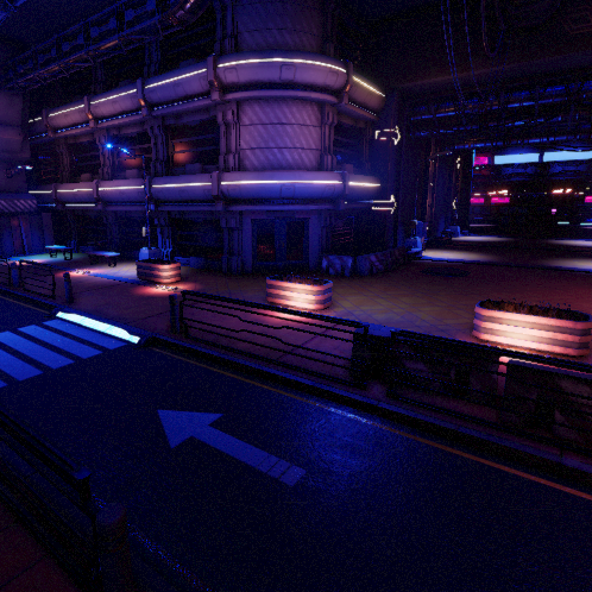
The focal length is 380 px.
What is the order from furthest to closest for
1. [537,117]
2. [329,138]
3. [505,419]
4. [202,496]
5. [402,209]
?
[402,209], [537,117], [329,138], [505,419], [202,496]

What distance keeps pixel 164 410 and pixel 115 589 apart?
3.83m

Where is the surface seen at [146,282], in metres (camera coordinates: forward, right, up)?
(16.04, -6.53, 0.62)

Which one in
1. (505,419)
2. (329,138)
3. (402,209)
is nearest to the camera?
(505,419)

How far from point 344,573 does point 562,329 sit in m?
7.49

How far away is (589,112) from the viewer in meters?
20.1

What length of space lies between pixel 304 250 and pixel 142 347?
10.7 metres

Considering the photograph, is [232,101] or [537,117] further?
[537,117]

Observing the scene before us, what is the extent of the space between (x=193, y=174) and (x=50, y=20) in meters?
11.2

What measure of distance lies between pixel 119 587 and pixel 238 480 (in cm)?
221

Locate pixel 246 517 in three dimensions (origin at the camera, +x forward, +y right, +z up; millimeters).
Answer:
(4517, -596, -2579)

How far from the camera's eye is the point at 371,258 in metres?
18.2

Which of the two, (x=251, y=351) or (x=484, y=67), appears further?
(x=484, y=67)

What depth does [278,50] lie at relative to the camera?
14838 mm

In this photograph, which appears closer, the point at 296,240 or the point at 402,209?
the point at 296,240

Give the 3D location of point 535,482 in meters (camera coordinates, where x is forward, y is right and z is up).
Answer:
(5.33, 3.08, -2.40)

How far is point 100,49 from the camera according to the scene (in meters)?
15.9

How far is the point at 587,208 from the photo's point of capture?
5830 cm

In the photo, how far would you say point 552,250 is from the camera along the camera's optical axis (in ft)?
87.3

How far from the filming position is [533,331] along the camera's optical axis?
9.10 m

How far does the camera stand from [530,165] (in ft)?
162

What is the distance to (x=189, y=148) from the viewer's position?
18.6 meters

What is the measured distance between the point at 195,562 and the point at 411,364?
4.84 m
